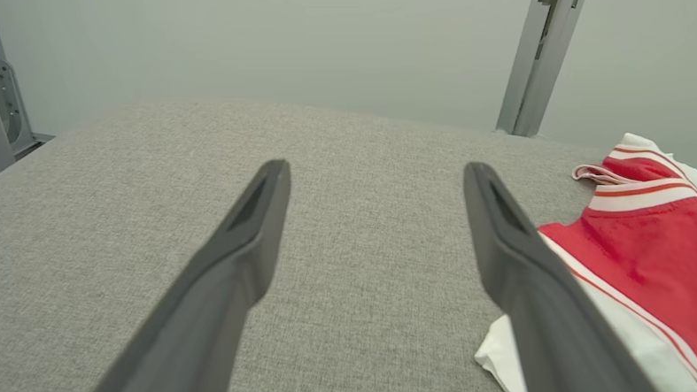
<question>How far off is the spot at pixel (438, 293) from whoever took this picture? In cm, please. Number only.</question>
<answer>26.4</answer>
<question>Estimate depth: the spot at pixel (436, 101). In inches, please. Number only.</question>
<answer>29.8</answer>
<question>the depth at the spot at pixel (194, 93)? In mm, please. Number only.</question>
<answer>813</answer>
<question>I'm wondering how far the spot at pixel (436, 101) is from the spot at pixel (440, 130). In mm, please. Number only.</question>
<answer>327</answer>
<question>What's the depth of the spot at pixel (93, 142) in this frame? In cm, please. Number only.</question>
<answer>39.3</answer>
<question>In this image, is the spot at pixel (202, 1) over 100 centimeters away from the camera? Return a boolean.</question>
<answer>False</answer>
